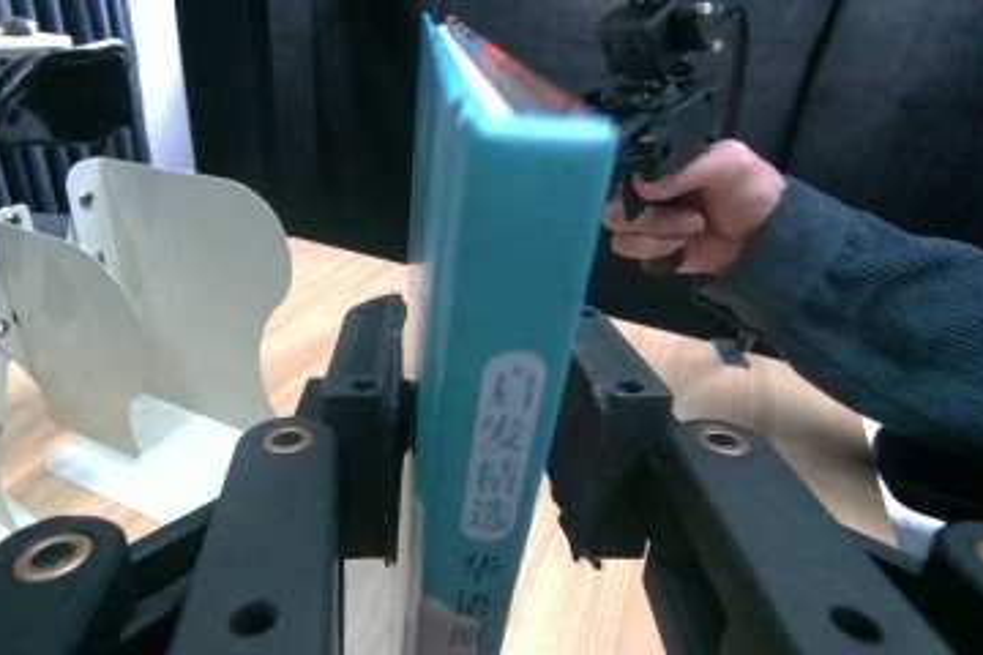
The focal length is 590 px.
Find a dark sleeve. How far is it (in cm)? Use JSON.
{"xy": [864, 296], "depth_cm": 34.7}
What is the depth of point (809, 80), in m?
1.068
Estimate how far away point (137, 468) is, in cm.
36.2
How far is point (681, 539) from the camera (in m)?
0.068
